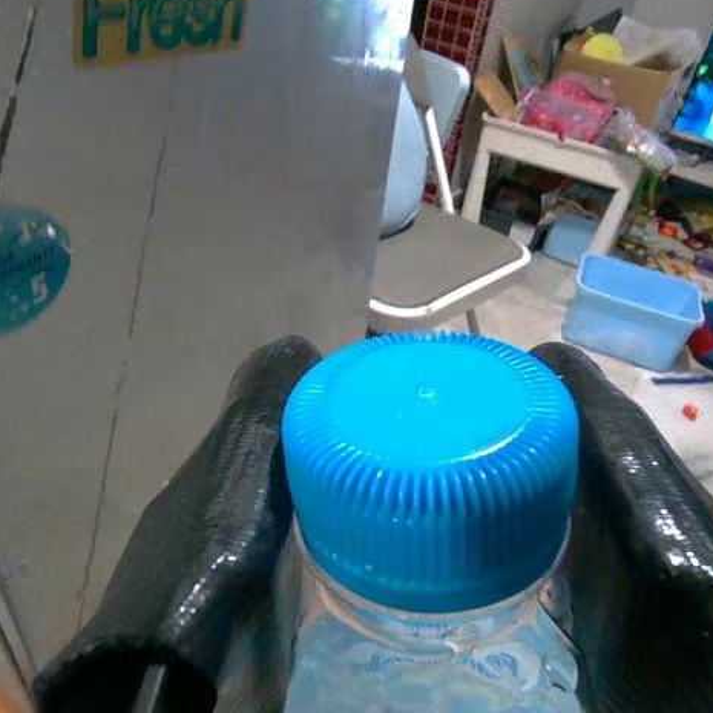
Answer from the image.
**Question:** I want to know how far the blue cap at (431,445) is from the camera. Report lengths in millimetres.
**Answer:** 61 mm

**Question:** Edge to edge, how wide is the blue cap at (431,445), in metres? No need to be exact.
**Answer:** 0.03 m

